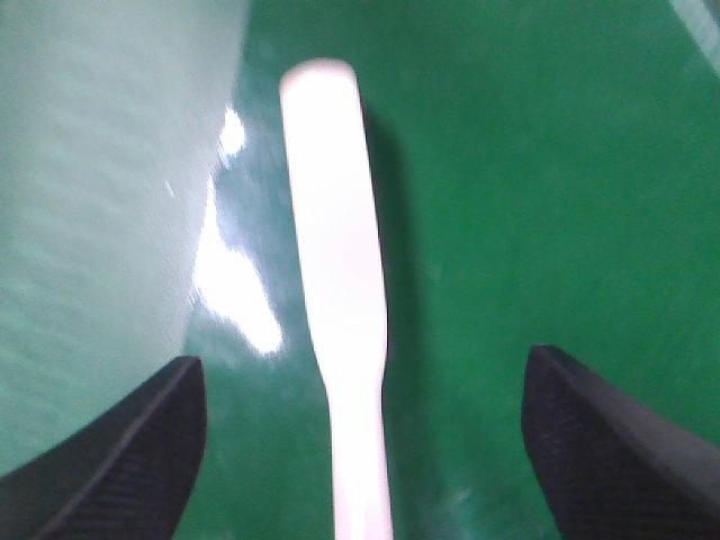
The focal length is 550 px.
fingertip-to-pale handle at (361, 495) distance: 14.0 cm.
